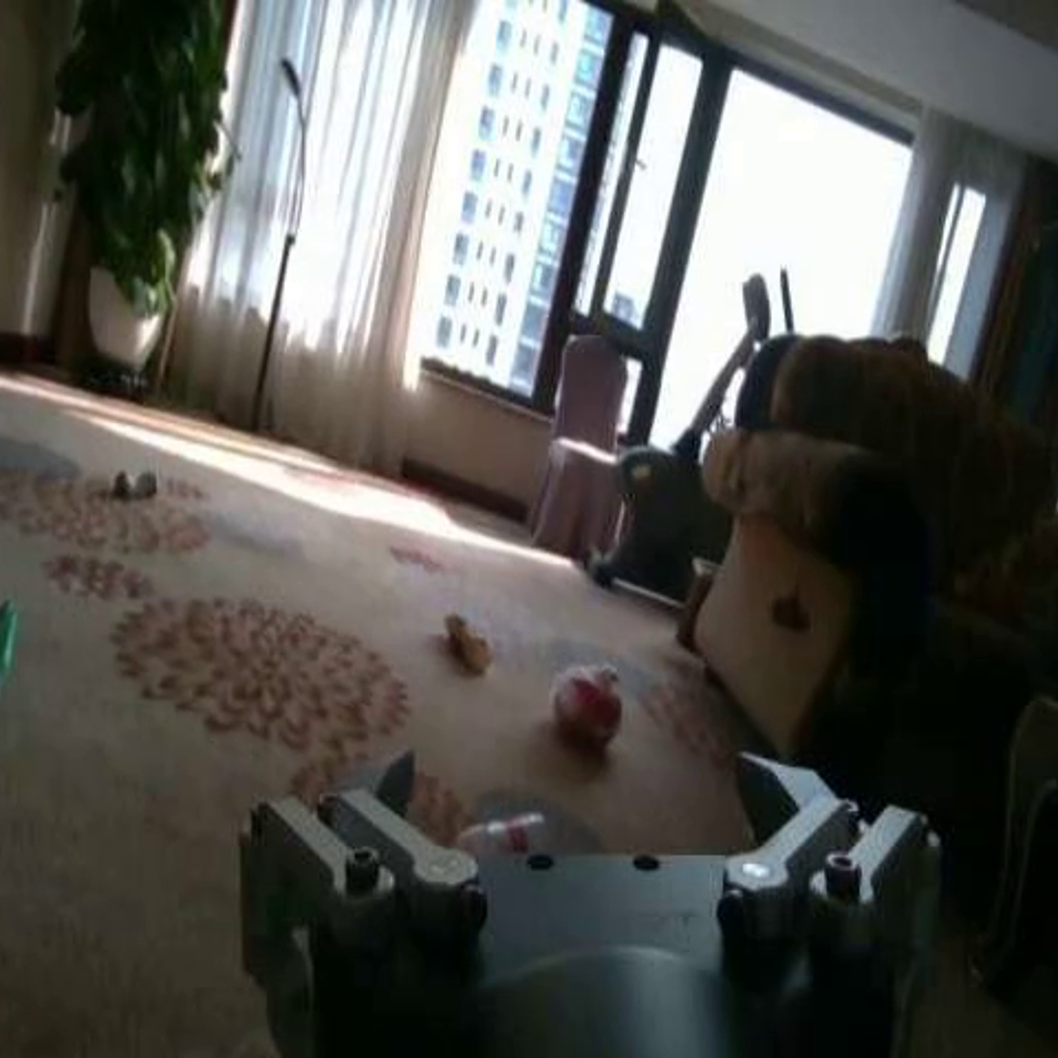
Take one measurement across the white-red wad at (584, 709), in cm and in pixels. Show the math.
Real size ≈ 15.7 cm
Edges: (553, 713), (623, 706)
Size in pixels = √((623 - 553)² + (713 - 706)²) = 70 px
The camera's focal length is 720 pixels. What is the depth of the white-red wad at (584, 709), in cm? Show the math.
Distance = focal length × real size / size in pixels = 720 × 15.7 / 70 = 161.5 cm
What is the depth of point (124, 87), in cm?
292.2
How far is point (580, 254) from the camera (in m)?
4.164
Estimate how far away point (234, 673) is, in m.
1.328
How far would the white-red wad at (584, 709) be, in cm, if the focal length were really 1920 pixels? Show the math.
Distance = focal length × real size / size in pixels = 1920 × 15.7 / 70 = 430.6 cm
